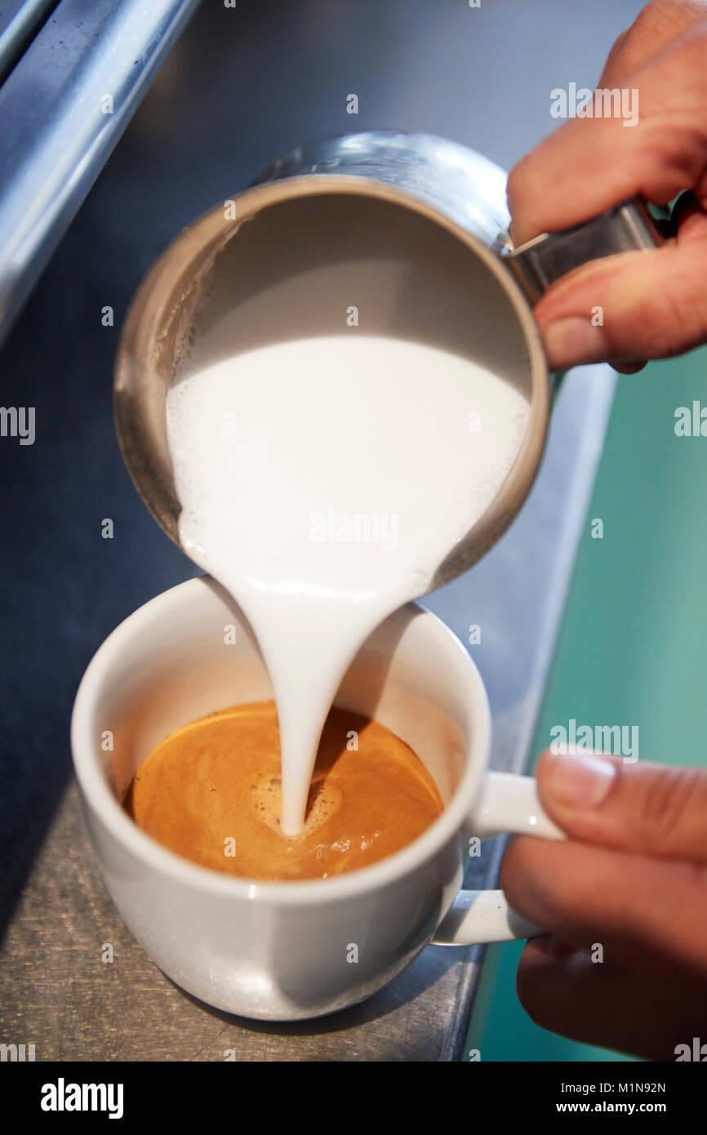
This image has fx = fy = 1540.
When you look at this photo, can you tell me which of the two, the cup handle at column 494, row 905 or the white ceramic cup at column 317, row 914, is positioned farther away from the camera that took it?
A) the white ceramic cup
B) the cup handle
B

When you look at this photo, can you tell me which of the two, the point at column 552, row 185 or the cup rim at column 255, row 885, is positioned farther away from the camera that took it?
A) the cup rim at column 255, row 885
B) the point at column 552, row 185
B

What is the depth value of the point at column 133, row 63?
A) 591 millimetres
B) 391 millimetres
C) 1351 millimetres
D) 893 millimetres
B

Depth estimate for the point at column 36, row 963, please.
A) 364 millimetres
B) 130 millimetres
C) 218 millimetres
A

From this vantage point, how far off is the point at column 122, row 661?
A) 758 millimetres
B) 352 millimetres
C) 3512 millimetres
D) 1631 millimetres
B

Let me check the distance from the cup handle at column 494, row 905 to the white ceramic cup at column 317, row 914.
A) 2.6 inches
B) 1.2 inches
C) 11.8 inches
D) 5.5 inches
A

